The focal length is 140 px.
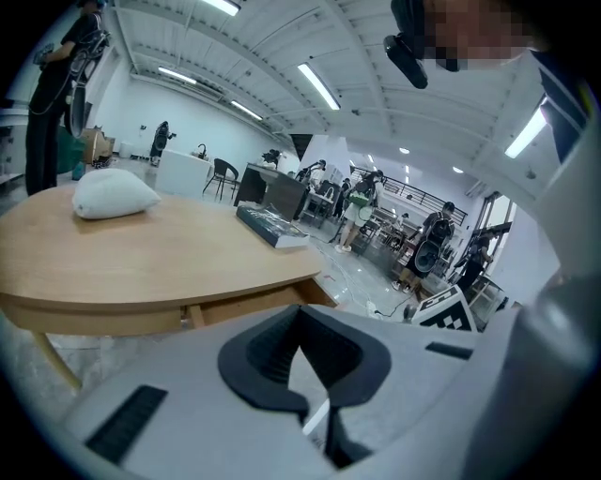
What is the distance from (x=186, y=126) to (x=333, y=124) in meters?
4.355

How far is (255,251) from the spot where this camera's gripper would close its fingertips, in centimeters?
26.7

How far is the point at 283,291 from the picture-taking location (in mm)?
403

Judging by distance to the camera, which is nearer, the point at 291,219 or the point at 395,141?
the point at 291,219

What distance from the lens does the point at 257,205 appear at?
82.74 inches

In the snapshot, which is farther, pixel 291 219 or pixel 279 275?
pixel 291 219

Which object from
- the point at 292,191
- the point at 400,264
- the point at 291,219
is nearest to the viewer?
the point at 292,191

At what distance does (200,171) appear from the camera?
1805 mm

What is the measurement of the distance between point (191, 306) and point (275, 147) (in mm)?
5717

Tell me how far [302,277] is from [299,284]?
13.5 centimetres

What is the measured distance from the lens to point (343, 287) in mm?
1343

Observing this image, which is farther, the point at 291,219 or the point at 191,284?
the point at 291,219

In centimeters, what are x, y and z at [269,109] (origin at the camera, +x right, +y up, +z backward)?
(-94.7, 411.2, -360.0)

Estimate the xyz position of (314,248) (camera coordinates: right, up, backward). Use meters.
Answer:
(0.058, -0.048, -0.558)

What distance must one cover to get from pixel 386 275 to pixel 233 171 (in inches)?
133.40

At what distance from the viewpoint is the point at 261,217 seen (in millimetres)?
489

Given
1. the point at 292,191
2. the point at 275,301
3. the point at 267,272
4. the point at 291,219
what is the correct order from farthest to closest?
the point at 291,219
the point at 292,191
the point at 275,301
the point at 267,272

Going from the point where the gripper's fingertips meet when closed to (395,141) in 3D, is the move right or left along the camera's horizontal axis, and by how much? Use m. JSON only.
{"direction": "right", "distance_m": 2.181}

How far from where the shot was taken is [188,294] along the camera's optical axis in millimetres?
157

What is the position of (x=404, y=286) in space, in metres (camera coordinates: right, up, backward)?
(1.737, -0.828, -1.975)

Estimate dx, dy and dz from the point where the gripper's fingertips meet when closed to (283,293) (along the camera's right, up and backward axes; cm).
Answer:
(-5.5, -11.3, -28.4)

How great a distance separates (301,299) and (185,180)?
7.848 feet

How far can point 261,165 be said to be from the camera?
1.581 meters

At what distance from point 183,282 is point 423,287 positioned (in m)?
3.152

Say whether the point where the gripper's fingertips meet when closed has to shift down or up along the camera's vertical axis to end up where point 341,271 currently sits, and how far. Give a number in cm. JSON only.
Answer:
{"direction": "down", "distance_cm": 37.6}

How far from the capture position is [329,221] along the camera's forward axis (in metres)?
3.675

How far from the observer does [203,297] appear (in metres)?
0.170
